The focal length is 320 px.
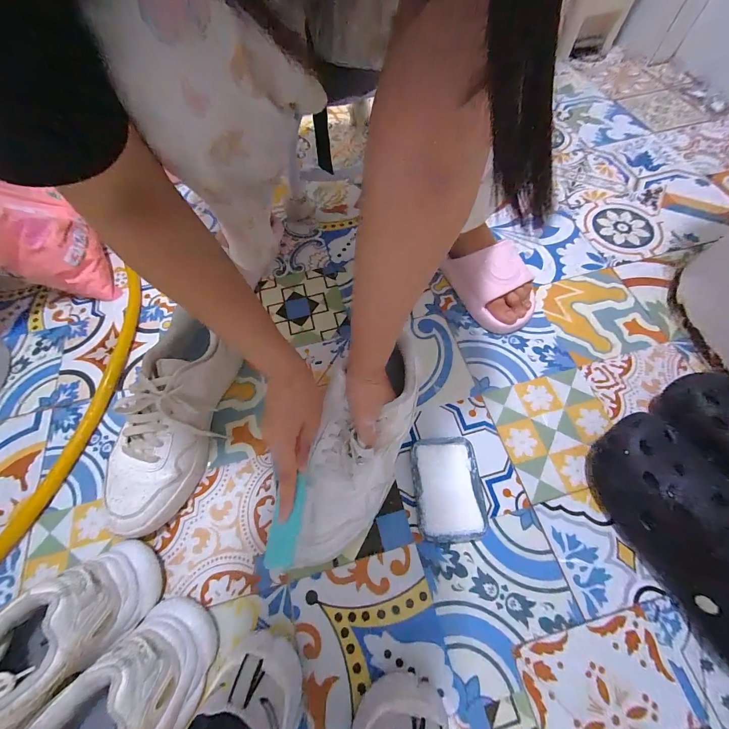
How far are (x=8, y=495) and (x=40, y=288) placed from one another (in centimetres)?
34.2

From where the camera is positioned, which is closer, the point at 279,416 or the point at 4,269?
the point at 279,416

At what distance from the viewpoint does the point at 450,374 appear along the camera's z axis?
0.477 m

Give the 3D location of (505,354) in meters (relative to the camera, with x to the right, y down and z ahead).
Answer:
(0.214, -0.016, 0.491)

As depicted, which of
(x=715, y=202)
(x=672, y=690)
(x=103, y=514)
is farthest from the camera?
(x=715, y=202)

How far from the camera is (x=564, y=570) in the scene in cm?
36.5

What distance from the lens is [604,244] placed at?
566 mm

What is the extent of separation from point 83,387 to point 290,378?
36.2 cm

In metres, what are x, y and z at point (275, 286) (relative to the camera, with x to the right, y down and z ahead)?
(-0.153, -0.134, 0.556)

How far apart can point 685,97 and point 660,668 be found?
1.063 m

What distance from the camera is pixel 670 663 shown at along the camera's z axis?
0.326m

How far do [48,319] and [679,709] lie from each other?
945mm

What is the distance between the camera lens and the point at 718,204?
578 millimetres

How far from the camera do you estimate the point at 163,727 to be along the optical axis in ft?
0.947

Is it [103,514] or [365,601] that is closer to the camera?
[365,601]

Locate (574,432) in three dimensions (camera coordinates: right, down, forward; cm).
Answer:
(27.8, 9.1, 42.9)

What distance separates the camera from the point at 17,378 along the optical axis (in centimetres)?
49.1

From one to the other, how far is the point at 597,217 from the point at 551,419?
42.7 cm

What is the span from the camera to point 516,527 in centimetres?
38.6

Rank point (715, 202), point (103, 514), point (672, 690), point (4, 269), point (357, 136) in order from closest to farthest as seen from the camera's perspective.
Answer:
point (672, 690) < point (103, 514) < point (4, 269) < point (715, 202) < point (357, 136)

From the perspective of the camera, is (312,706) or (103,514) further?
(103,514)

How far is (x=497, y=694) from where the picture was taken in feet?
1.045

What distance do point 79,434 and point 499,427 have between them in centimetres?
57.1
